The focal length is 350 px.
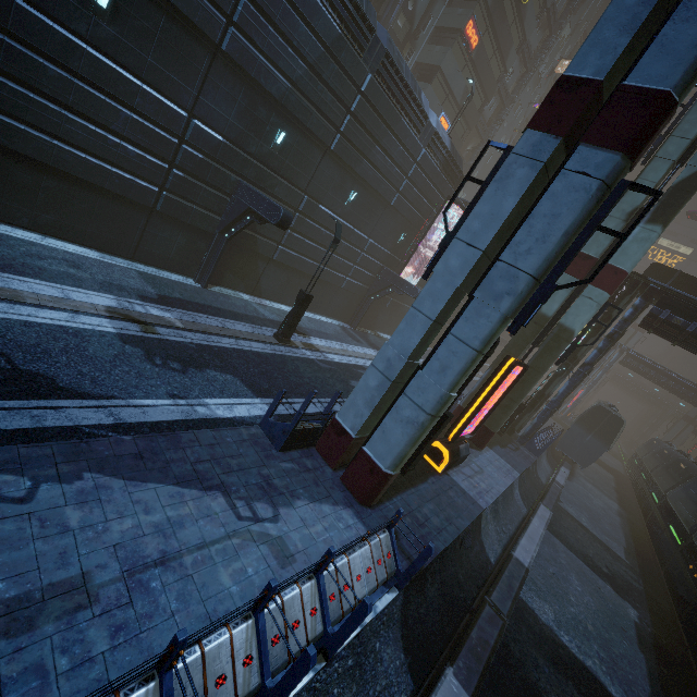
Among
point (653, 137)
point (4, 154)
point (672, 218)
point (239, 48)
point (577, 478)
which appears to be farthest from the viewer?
point (577, 478)

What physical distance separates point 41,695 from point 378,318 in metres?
26.4

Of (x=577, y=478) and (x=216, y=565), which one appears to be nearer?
(x=216, y=565)

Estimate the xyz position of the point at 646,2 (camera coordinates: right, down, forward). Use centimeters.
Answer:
(541, -628, 633)

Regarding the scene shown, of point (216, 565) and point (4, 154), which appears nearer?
point (216, 565)

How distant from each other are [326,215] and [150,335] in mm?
11955

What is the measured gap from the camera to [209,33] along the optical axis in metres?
11.5

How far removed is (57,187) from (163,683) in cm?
1407

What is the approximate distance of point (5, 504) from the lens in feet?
15.5

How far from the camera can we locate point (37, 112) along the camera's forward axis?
10.1m

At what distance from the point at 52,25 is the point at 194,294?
845 centimetres

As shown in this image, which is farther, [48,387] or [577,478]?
[577,478]

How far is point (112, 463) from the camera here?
6.07 meters

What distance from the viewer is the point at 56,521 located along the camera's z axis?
191 inches

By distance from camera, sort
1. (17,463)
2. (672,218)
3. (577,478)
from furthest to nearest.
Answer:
(577,478) → (672,218) → (17,463)

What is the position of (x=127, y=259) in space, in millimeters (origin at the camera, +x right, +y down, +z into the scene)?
(-8869, -3570, 14016)

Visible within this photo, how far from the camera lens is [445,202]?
24250mm

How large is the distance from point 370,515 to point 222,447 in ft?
13.0

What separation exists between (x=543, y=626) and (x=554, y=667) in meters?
1.22

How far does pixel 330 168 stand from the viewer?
57.7ft

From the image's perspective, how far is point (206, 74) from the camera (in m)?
12.4

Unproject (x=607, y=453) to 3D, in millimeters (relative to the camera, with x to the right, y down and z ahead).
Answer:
(38501, 15644, 51875)

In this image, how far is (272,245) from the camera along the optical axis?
17797mm
